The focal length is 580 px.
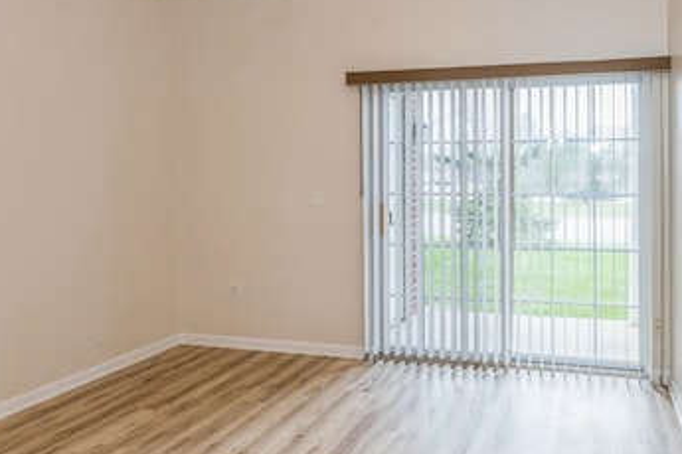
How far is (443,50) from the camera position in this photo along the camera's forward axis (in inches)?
159

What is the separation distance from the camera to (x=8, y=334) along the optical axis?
376cm

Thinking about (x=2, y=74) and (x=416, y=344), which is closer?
(x=2, y=74)

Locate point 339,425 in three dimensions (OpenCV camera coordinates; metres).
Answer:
(0.01, 1.07, 3.34)

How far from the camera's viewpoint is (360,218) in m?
4.39

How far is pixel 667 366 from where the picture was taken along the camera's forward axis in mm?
3588

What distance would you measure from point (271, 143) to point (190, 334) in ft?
5.66

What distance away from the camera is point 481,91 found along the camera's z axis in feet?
12.9

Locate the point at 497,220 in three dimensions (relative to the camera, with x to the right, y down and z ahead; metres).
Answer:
(1.10, -0.05, 3.97)

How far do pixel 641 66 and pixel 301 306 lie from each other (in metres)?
3.01

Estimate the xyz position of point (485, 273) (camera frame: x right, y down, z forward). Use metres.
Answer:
(1.03, 0.32, 4.04)

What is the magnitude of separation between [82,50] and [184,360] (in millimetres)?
2324

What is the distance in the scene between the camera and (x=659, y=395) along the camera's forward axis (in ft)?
11.3

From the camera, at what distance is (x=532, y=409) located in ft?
11.1

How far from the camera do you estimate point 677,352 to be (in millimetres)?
3287

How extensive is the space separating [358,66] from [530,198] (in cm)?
160

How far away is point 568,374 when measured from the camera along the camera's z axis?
3862 millimetres

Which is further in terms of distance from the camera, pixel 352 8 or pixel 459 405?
pixel 352 8

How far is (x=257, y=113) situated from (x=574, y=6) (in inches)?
98.9

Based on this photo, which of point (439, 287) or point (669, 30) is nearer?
point (669, 30)

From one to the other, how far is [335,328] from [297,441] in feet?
4.69
